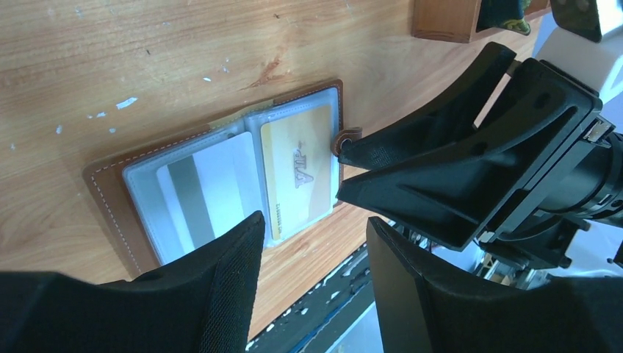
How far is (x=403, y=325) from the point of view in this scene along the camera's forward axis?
0.083m

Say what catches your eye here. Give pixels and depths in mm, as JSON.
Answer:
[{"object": "gold card", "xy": [297, 165], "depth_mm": 205}, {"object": "greyish card", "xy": [202, 187], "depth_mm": 162}]

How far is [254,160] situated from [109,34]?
0.087 meters

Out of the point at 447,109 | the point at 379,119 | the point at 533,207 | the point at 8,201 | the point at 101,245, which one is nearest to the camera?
the point at 8,201

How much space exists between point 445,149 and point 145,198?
0.497 feet

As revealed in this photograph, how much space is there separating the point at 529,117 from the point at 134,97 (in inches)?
6.96

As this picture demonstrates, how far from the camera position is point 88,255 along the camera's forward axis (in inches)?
5.77

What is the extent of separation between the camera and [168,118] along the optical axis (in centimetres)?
14.9

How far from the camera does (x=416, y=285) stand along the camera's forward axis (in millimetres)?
73

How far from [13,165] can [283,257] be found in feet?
0.569

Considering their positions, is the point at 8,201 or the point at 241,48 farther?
the point at 241,48

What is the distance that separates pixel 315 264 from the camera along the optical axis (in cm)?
28.8

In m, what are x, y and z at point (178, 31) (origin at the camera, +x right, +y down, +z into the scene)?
(-0.061, -0.065, 0.138)

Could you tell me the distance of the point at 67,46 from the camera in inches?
4.50

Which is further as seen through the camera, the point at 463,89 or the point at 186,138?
the point at 463,89

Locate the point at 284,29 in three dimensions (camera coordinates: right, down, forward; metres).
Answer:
(-0.018, -0.083, 0.175)

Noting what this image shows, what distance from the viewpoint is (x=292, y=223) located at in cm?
22.4

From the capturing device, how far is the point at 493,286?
0.210ft
